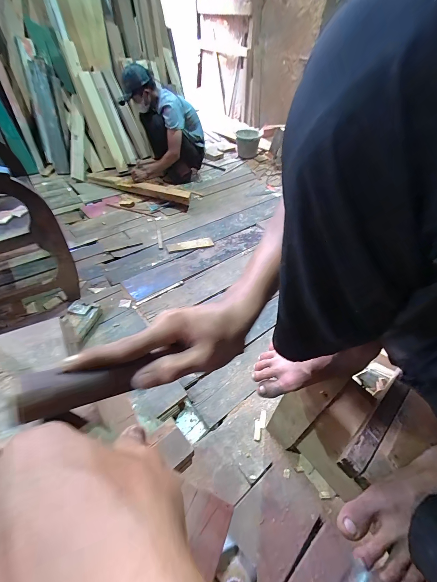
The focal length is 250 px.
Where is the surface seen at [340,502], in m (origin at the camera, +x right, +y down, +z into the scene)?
(0.358, 0.623, 0.738)

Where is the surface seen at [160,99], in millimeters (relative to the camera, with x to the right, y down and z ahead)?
(-403, -1323, 1736)

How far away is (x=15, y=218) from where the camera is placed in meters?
0.939

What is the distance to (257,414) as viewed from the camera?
89.4cm

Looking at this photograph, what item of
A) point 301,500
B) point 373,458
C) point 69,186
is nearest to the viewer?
point 373,458

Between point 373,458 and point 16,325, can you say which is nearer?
point 373,458

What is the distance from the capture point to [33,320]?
3.605ft

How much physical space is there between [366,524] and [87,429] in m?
0.370

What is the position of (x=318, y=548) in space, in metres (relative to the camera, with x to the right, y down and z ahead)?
(0.263, 0.681, 0.663)

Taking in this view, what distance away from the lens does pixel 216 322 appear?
9.60 inches

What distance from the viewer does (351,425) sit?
0.539 metres

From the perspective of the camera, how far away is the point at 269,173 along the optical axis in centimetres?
237.6

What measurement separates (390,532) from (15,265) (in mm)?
1743

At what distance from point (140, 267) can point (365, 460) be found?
126.5cm

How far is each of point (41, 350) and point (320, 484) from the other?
88.3 cm

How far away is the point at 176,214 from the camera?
1.814 metres

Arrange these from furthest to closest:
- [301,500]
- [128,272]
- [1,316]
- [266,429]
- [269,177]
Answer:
[269,177] → [128,272] → [1,316] → [266,429] → [301,500]

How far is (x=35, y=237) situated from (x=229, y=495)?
42.93 inches

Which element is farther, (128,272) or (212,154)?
(212,154)

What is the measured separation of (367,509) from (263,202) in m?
2.013

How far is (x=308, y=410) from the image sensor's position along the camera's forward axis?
0.631 m

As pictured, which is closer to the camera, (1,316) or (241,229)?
(1,316)

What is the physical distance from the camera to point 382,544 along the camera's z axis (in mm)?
303
